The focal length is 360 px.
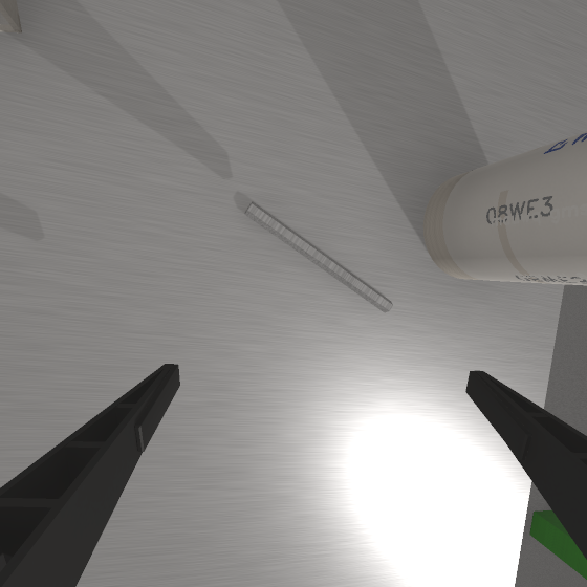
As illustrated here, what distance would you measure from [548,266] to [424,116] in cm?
9.6

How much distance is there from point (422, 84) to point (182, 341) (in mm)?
166

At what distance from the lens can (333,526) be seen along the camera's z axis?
18.2 cm

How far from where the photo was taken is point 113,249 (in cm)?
14.5

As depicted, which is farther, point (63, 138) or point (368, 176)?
point (368, 176)

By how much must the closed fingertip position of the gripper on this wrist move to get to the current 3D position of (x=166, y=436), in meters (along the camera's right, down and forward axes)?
(-0.064, 0.036, 0.046)

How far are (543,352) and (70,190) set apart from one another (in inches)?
9.96

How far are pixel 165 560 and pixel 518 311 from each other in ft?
0.710

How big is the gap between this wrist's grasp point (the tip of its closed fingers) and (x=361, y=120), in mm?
124

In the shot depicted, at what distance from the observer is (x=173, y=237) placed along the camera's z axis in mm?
151

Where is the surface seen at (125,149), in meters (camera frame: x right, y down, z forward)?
(-0.067, -0.057, 0.144)

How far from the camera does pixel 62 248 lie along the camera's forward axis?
14.0 centimetres

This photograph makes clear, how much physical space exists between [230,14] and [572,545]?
1900mm

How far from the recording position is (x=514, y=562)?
0.216m

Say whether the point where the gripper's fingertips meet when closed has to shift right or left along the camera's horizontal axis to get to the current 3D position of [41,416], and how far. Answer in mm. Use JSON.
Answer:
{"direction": "left", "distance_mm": 108}

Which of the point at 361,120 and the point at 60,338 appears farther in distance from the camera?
the point at 361,120

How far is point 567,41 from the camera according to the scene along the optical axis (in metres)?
0.199

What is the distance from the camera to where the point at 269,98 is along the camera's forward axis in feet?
0.516

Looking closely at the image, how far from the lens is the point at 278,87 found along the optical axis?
0.518 feet

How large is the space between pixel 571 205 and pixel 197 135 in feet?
0.449

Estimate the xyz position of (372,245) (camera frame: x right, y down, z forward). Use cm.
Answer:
(3.8, -2.3, 17.6)

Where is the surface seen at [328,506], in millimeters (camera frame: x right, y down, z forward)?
(17, 106, 180)

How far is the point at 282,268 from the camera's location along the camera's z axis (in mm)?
165

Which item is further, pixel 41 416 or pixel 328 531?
pixel 328 531

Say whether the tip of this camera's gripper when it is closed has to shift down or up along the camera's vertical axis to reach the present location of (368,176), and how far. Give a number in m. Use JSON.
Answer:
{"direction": "up", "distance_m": 0.081}
